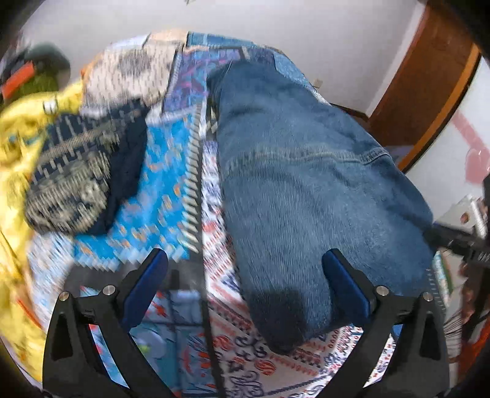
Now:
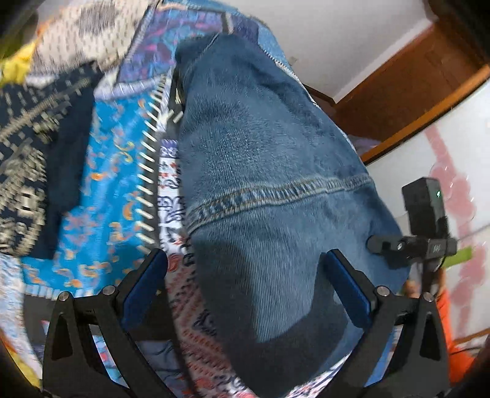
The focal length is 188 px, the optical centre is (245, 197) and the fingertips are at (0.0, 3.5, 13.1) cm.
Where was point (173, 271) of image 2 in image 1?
[210, 232]
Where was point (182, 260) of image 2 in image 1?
[218, 225]
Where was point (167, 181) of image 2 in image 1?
[208, 169]
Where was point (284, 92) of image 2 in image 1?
[293, 92]
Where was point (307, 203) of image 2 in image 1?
[314, 163]
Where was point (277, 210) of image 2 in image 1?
[285, 163]
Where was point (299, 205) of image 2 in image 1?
[306, 163]
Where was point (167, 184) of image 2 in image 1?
[208, 171]
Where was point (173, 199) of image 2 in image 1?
[213, 182]
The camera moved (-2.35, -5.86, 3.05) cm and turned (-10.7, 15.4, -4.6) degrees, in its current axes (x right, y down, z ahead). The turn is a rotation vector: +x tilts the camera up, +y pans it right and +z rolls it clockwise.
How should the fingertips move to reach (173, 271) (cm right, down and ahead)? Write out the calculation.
In image 1: (210, 232)
Lens distortion: too large to triangulate
Estimated depth ≈ 12.7 cm
Right of the camera ≈ -5.4 cm
Down from the camera ≈ 5.6 cm
Offset = (right, down, depth) - fingertips = (-5.4, 5.6, 12.7) - (0.0, 3.5, 13.1) = (-5.4, 2.1, -0.4) cm
Would closing now pinch that exact spot? no
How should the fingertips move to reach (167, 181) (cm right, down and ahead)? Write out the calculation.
In image 1: (208, 169)
Lens distortion: small
Corrected for the turn = (208, 169) rotated by (10.7, -15.4, 4.6) degrees = (152, 121)
Shift in y = 121 - 181 = -60 px
Pixels from centre = 121 - 197 = -76 px
Depth = (focal length * move down - pixels from centre * move ahead) / shift = (188 * (-5.86) - (-76) * 3.05) / (-60) = (-1101.68 - (-231.8)) / (-60) = -869.88 / (-60) = 14.5 cm
Right of the camera ≈ -6.4 cm
Down from the camera ≈ -1.3 cm
Offset = (right, down, depth) - fingertips = (-6.4, -1.3, 14.5) - (0.0, 3.5, 13.1) = (-6.4, -4.8, 1.4) cm
Would closing now pinch that exact spot? no
